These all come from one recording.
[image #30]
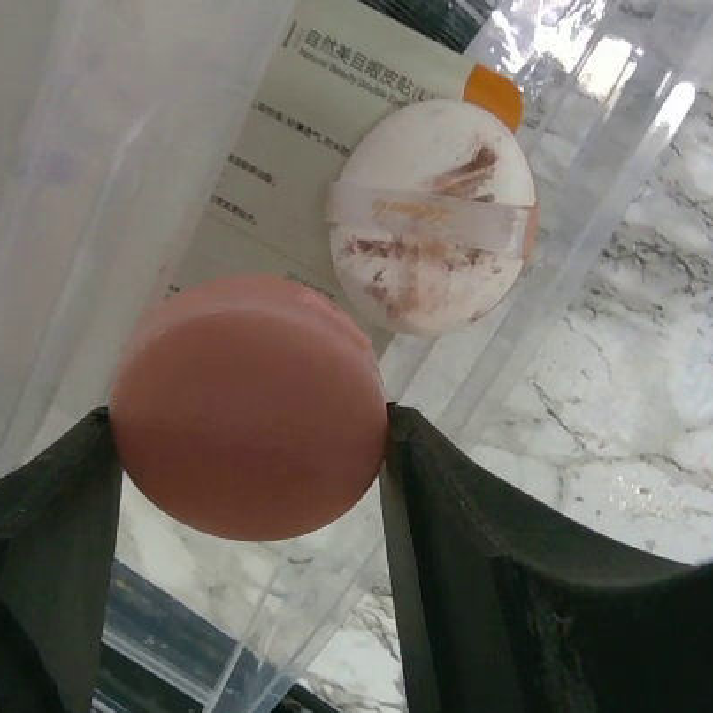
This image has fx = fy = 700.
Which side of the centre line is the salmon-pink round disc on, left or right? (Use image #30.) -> Left
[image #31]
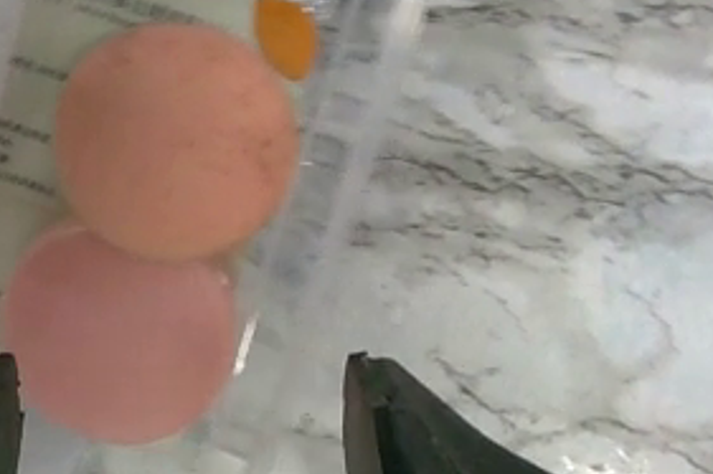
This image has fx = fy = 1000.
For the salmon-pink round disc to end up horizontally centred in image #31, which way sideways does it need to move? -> Right
